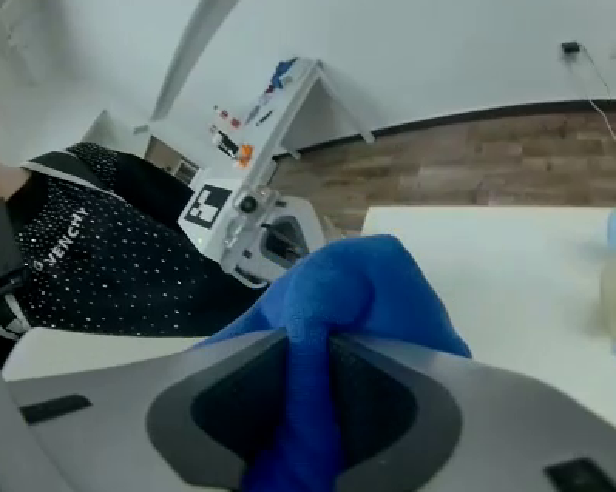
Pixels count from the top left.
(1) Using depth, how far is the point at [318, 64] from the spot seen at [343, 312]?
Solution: 1.625 m
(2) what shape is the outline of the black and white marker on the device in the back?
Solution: it's square, though it looks tilted from this angle.
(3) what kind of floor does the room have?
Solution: brown wood-look planks
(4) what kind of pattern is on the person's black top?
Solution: it's covered in small white dots.
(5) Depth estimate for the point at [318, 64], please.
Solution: 1.223 m
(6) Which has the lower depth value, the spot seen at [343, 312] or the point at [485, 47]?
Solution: the spot seen at [343, 312]
